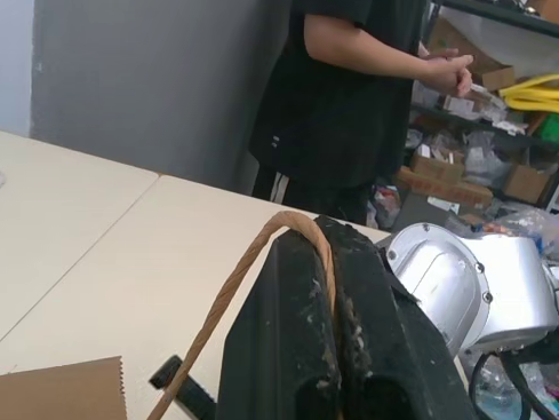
Is it the case that point x=136, y=208 is closer to the camera than point x=309, y=41? (Y/N) Y
how far away is point x=290, y=302 from the camera in this shot
Report lengths in centimeters. Number only. 6.5
camera to point x=60, y=9 distance pls
Report lengths in centimeters. Number only. 77.7
Of point x=61, y=263 and point x=50, y=110, is the latter farther from the camera? (Y/N) Y
